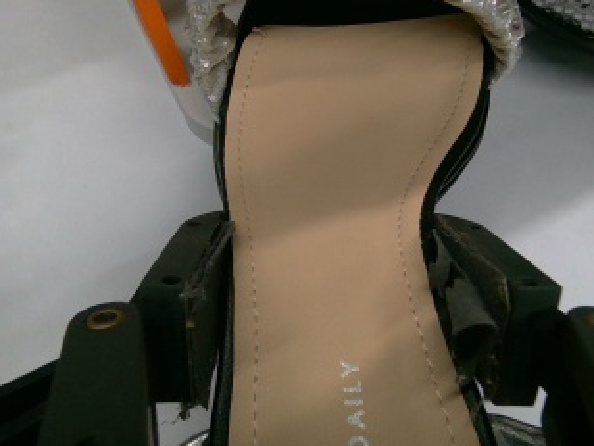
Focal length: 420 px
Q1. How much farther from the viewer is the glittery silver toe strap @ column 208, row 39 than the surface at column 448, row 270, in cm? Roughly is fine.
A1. 2 centimeters

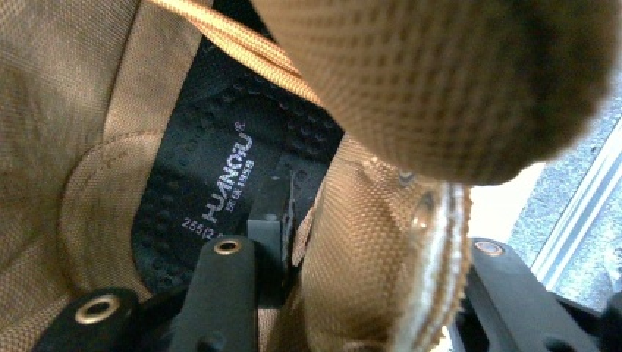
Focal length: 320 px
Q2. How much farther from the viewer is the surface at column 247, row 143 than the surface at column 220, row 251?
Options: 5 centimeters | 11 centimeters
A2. 11 centimeters

